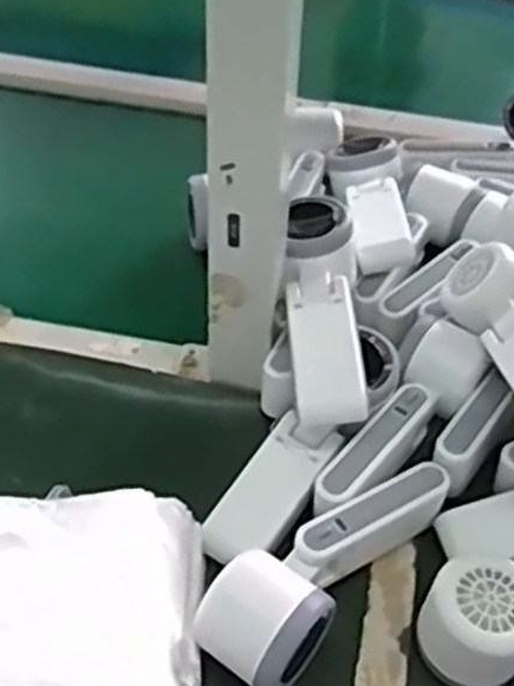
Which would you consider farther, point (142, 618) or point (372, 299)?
point (372, 299)

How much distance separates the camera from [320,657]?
0.489 meters

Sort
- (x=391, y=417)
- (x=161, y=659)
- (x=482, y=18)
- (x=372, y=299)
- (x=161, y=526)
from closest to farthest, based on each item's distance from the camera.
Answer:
(x=161, y=659) → (x=161, y=526) → (x=391, y=417) → (x=372, y=299) → (x=482, y=18)

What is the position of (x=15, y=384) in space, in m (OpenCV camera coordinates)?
(-0.155, 0.027, 0.593)

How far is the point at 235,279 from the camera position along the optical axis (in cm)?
53.8

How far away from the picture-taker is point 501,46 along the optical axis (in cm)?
114.1

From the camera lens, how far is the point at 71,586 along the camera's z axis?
0.463 m

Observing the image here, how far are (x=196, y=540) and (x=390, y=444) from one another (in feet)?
0.410

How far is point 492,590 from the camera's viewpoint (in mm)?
462

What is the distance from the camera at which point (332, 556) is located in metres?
0.486

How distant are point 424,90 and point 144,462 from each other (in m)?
0.815

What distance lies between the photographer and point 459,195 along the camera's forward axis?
0.695 metres

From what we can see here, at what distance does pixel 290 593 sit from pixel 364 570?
8.5cm

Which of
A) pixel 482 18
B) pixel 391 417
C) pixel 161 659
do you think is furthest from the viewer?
pixel 482 18

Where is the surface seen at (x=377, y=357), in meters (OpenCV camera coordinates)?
(0.074, 0.009, 0.555)

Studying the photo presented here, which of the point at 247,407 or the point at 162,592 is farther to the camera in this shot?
the point at 247,407

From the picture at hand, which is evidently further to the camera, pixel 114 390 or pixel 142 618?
pixel 114 390

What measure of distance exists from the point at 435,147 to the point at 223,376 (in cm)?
30.0

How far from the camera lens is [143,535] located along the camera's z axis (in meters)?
0.485

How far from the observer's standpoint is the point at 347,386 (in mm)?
517

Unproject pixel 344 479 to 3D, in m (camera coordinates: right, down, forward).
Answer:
(0.050, 0.077, 0.513)

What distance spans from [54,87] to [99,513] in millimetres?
571

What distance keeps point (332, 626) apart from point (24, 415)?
23.1cm
